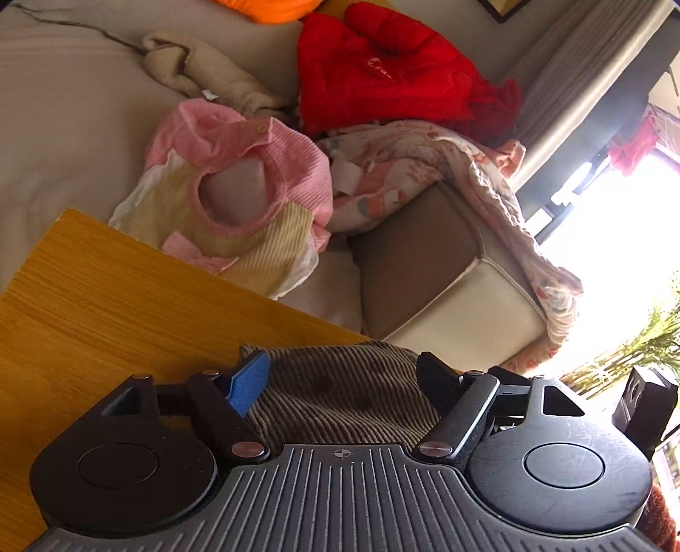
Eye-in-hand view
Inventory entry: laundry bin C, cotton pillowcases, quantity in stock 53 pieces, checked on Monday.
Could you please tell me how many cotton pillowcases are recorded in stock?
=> The entry records 53 pieces in stock.
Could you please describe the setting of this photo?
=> A sunlit room with a sofa
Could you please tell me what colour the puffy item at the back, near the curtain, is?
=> The puffy item is bright red.
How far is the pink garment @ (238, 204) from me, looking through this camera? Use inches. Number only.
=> 12.1
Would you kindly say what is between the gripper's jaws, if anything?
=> A dark, ribbed piece of cloth
